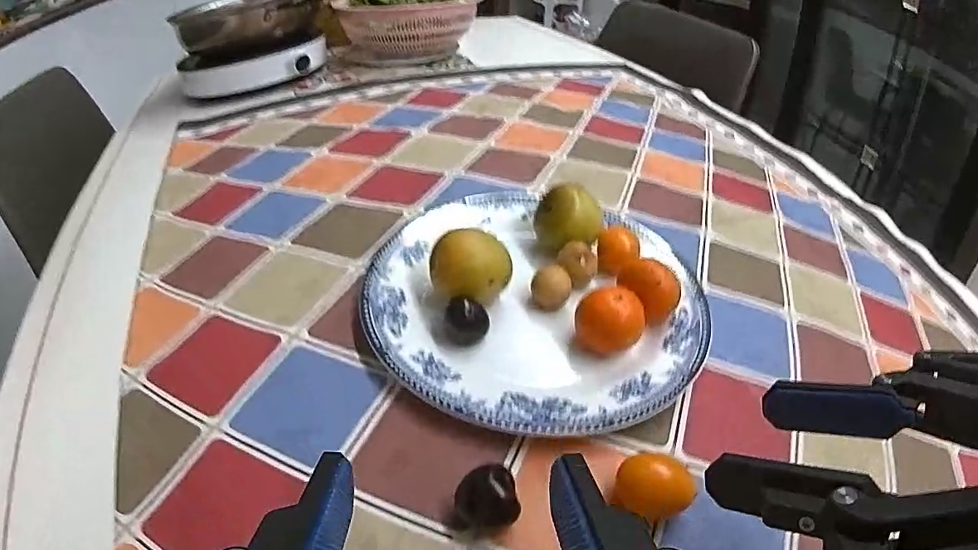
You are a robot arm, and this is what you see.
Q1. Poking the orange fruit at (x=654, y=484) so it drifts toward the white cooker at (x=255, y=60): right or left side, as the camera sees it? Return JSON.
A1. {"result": "right"}

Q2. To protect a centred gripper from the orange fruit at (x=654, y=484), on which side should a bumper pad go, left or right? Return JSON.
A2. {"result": "right"}

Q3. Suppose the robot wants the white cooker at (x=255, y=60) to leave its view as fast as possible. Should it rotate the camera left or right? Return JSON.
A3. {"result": "right"}

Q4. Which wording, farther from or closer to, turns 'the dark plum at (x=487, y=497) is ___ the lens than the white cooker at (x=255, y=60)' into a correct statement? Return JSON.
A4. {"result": "closer to"}

